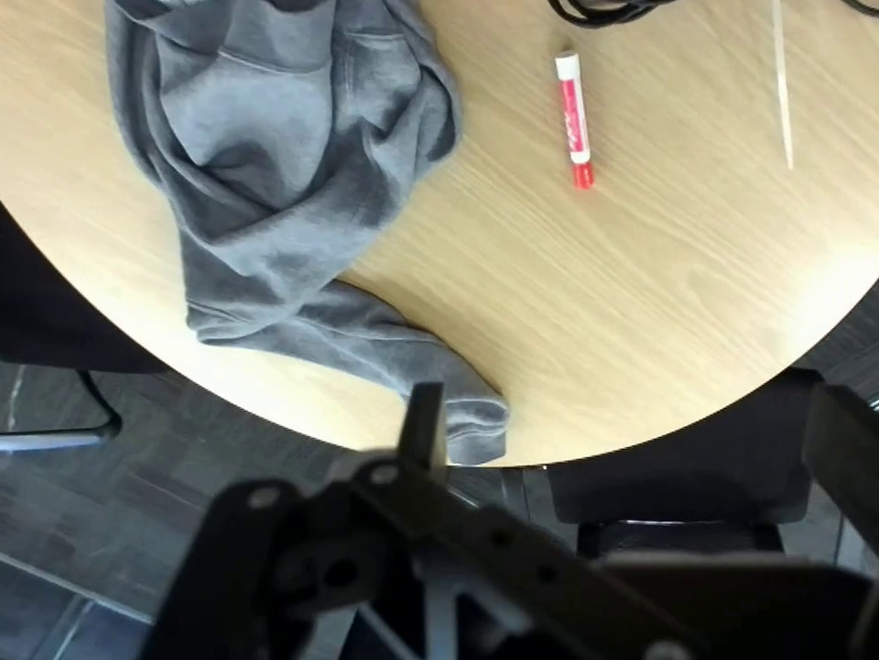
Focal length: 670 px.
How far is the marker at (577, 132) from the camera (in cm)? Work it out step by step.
Actual size ~ 12.2 cm
Opposite edges: (565, 51), (586, 189)
Size in pixels = sqrt((586 - 565)**2 + (189 - 51)**2) = 140 px
Distance from the camera = focal length * actual size / size in pixels = 670 * 12.2 / 140 = 58.4 cm
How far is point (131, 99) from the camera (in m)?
0.57
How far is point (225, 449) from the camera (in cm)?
205.5
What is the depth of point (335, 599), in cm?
11.3
